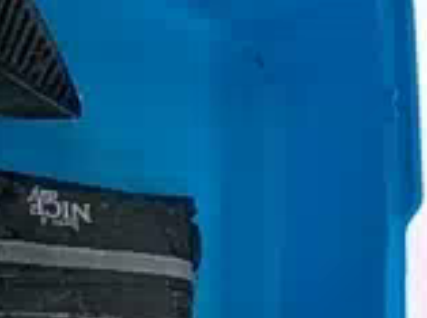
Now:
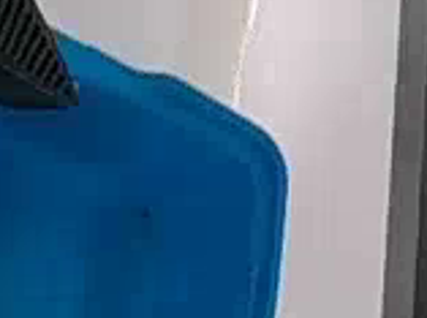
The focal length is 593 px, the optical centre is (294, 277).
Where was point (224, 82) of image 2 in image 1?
out of view
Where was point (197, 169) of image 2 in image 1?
out of view
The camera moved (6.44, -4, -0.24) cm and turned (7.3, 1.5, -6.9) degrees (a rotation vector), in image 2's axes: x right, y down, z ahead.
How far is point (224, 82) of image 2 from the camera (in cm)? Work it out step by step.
Match in image 1: out of view, so can't triangulate
Depth by eye ≈ 37.4 cm
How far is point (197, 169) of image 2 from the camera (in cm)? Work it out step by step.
Match in image 1: out of view, so can't triangulate
Depth by eye ≈ 29.0 cm
